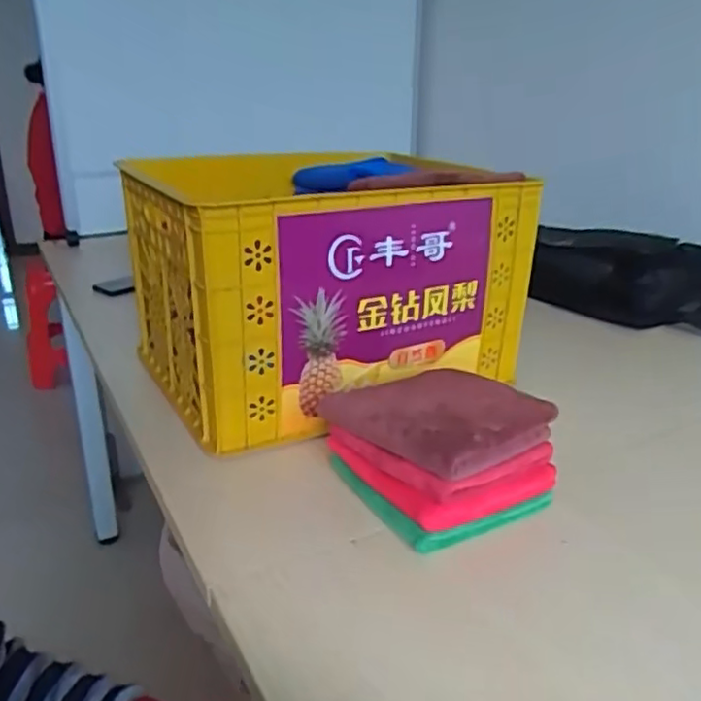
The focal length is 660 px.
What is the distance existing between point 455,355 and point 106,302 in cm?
143.8

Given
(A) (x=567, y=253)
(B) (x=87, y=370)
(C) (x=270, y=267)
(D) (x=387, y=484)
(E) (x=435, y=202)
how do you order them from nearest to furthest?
(D) (x=387, y=484) < (C) (x=270, y=267) < (E) (x=435, y=202) < (A) (x=567, y=253) < (B) (x=87, y=370)

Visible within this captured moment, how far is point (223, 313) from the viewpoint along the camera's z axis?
0.71 m

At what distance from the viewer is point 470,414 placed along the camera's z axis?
2.139 feet

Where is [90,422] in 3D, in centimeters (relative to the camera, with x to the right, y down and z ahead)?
(-75.7, 21.1, 192.1)

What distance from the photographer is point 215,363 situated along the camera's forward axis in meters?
0.73

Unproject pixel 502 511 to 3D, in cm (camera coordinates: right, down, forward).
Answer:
(14.6, 15.5, 63.5)

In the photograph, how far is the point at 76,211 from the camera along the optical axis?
6.574 ft

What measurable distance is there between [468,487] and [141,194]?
2.081 ft

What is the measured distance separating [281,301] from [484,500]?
0.31 meters

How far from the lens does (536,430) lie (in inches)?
25.78

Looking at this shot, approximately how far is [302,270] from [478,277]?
0.842 ft

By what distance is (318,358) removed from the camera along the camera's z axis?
30.55 inches

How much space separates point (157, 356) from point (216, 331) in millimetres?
340

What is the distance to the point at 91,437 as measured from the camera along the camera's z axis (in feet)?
6.26

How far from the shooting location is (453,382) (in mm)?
739

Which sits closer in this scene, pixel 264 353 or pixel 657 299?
pixel 264 353

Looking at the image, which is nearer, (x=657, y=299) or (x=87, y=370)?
(x=657, y=299)

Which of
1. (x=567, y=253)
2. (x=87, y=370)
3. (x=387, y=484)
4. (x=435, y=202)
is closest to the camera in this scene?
(x=387, y=484)

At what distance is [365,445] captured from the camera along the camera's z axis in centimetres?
65.8

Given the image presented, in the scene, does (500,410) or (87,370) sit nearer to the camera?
(500,410)

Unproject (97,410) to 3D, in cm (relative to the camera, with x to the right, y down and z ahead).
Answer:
(-73.1, 17.3, 190.5)

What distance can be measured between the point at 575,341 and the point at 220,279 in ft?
2.42
